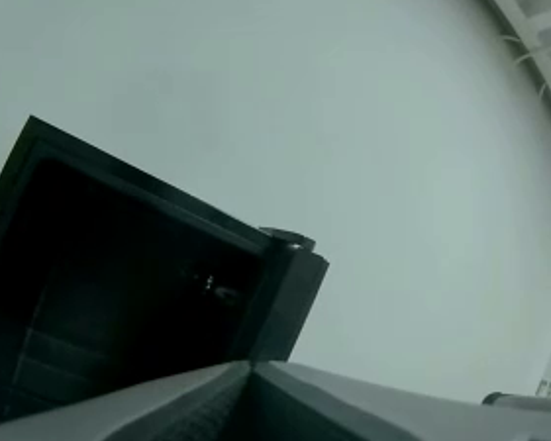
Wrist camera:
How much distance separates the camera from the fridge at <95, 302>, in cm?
54.6 cm.
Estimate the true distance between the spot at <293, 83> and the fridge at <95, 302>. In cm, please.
76.6 cm.
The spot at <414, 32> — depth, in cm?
102.0 cm.
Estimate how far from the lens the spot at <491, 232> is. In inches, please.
50.4 in.
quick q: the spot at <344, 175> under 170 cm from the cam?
Yep.
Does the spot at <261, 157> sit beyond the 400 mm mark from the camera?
Yep.
